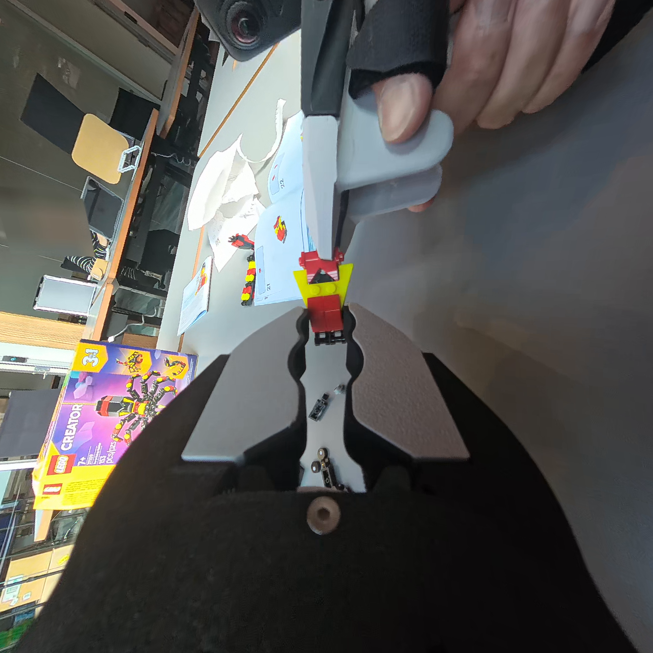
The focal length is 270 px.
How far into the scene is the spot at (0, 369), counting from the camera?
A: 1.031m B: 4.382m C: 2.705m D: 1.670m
C
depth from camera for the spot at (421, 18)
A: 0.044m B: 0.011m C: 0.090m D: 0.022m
C
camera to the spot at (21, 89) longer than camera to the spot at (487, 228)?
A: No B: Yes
B
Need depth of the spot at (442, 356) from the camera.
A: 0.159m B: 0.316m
A
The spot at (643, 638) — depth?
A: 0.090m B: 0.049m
A
